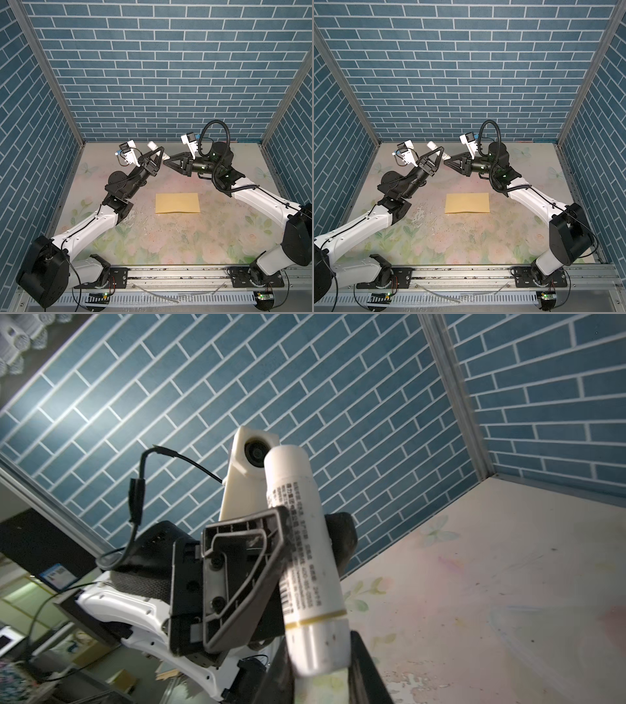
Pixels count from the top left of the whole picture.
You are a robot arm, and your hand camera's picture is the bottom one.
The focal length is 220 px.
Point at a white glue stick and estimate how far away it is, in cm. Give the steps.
Pixel: (305, 530)
Endpoints: (288, 444), (324, 673)
Size in pixels = sqrt((324 - 288)^2 + (673 - 444)^2) = 232 px
Actual size ≈ 9.1 cm
Distance = focal length * actual size / size in pixels = 220 * 9.1 / 232 = 8.6 cm
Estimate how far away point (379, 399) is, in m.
0.590
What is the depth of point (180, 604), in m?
0.124
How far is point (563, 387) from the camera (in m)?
0.394
